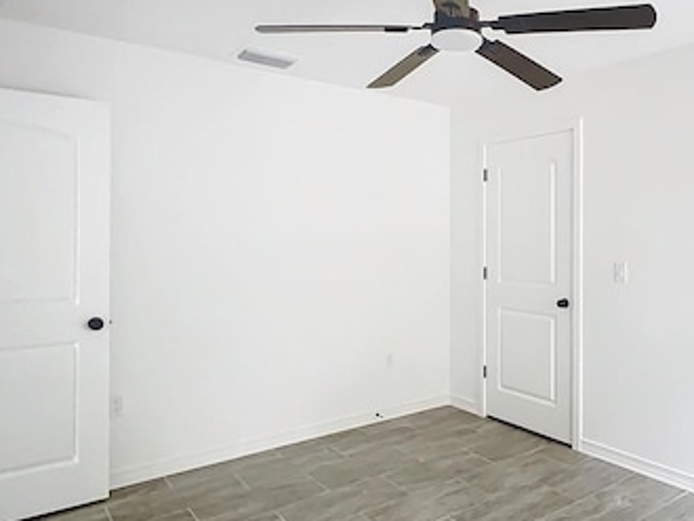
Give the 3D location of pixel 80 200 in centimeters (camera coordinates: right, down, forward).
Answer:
(-130, -32, 329)

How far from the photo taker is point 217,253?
12.4 ft

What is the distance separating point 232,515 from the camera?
3.12m

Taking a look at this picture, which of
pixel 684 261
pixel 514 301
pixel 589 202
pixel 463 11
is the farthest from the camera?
pixel 514 301

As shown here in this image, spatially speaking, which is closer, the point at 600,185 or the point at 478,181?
the point at 600,185

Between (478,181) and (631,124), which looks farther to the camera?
(478,181)

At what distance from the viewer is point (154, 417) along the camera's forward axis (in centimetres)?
365

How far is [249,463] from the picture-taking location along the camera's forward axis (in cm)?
379

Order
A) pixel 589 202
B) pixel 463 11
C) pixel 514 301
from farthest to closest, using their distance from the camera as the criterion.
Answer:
1. pixel 514 301
2. pixel 589 202
3. pixel 463 11

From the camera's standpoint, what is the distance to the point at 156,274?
362 centimetres

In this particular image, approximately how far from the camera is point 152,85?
139 inches

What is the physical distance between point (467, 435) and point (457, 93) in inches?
96.1

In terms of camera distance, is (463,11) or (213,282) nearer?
(463,11)

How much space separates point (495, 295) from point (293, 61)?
2147 mm

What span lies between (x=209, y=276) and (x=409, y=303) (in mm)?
1513

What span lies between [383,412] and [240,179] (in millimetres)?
1975

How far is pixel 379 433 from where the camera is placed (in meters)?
4.13

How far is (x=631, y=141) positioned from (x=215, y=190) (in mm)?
2532

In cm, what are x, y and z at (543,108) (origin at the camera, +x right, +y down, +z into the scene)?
(135, -105, 373)

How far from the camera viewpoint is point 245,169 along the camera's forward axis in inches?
151

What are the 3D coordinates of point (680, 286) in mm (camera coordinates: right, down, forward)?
(1853, 151, 2930)

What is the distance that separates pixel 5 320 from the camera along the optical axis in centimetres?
318

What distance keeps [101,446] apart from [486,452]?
2.16 metres
